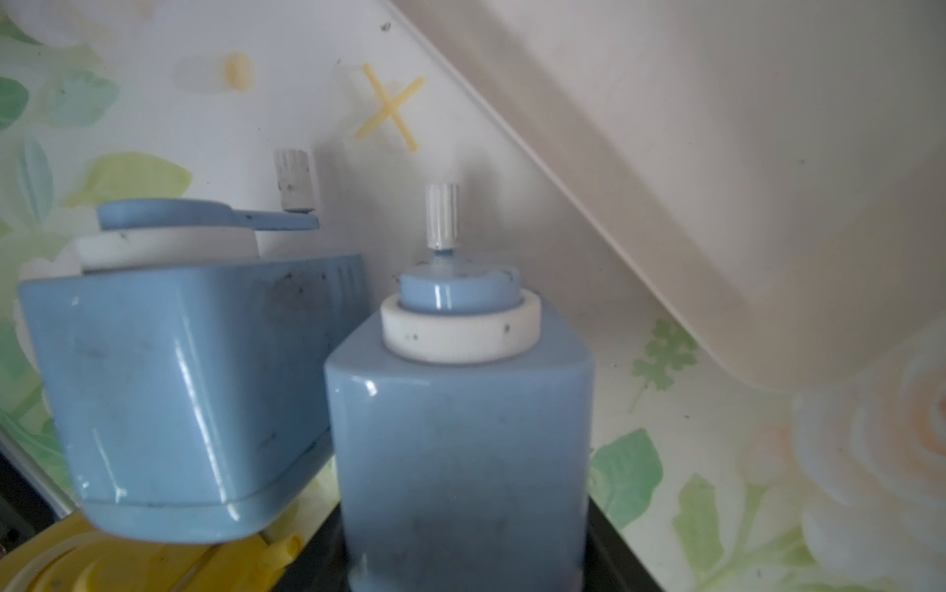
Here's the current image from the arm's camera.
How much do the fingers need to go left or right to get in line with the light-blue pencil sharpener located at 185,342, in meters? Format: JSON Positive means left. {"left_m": 0.058}
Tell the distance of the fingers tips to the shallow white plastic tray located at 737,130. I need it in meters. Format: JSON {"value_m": 0.139}
